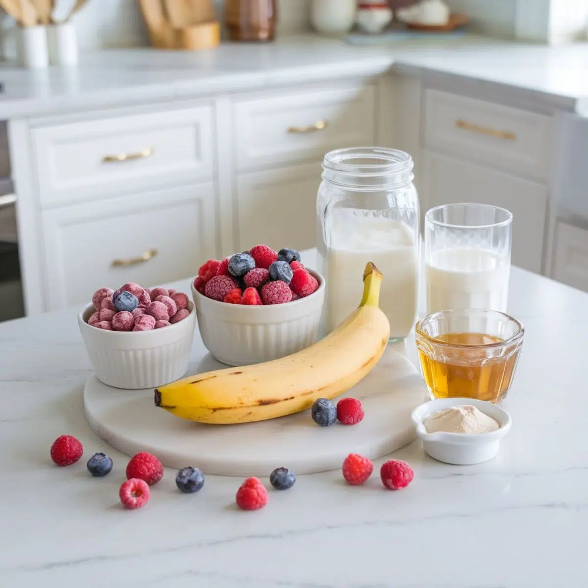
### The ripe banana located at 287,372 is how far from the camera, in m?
approx. 1.012 meters

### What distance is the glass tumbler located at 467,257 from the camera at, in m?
approx. 1.142 meters

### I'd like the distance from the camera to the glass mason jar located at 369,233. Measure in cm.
approx. 115.0 centimeters

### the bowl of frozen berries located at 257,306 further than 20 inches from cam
yes

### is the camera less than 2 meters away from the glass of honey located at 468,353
yes

